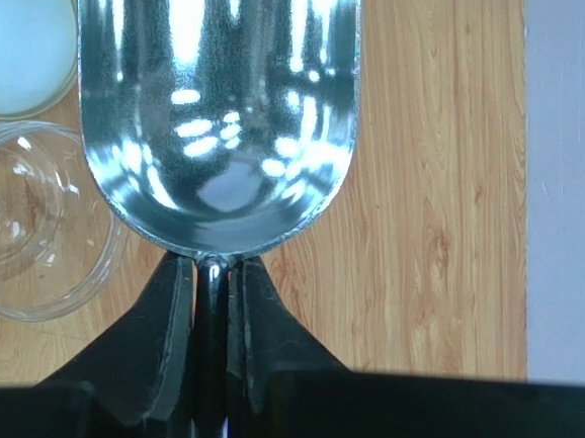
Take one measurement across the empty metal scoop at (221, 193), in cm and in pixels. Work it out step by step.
Physical size ≈ 4.4 cm
Opposite edges: (103, 193), (335, 193)
Size in the image = 335 − 103 = 232 px
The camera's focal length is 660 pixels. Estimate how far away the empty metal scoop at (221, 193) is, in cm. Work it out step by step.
Depth = focal length × physical size ÷ size in the image = 660 × 4.4 ÷ 232 = 12.5 cm
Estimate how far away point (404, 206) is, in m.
0.527
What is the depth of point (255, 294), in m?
0.111
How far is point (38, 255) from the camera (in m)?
0.334
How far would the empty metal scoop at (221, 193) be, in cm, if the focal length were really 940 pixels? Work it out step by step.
Depth = focal length × physical size ÷ size in the image = 940 × 4.4 ÷ 232 = 17.8 cm
